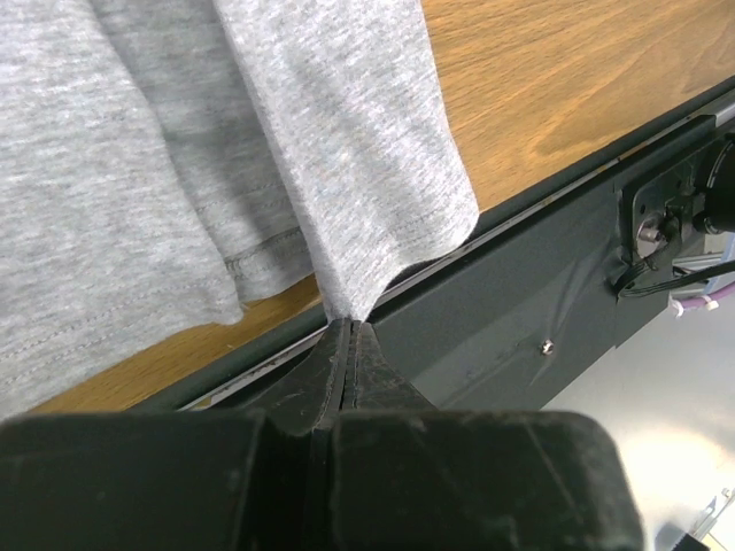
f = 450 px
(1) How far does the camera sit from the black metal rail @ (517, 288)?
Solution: About 9.5 in from the camera.
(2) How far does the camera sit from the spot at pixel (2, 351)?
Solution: About 4.9 in from the camera.
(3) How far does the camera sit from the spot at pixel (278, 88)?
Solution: About 5.4 in from the camera.
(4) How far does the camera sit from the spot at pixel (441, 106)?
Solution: About 6.7 in from the camera.
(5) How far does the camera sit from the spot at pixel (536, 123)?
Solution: About 8.4 in from the camera.
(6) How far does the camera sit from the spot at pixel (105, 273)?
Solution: About 5.3 in from the camera.
